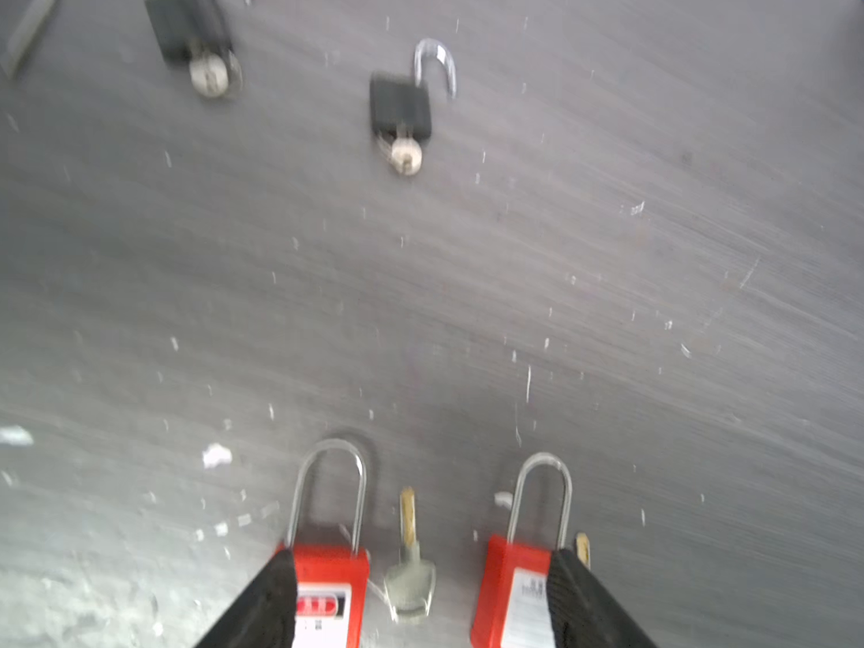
From the camera's view, the printed padlock at pixel (333, 569) is on which side of the red padlock at pixel (511, 632): left or right?
a) left b) right
a) left
If you cut the photo vertically between the printed padlock at pixel (333, 569) and the red padlock at pixel (511, 632), would the red padlock at pixel (511, 632) be on the right-hand piece?
a) no b) yes
b) yes
